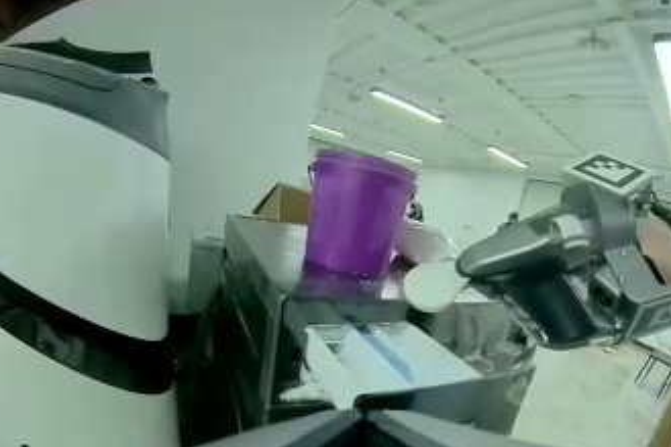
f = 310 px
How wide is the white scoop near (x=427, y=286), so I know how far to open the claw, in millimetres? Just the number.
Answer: 47
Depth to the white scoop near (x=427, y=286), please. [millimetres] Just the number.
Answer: 250
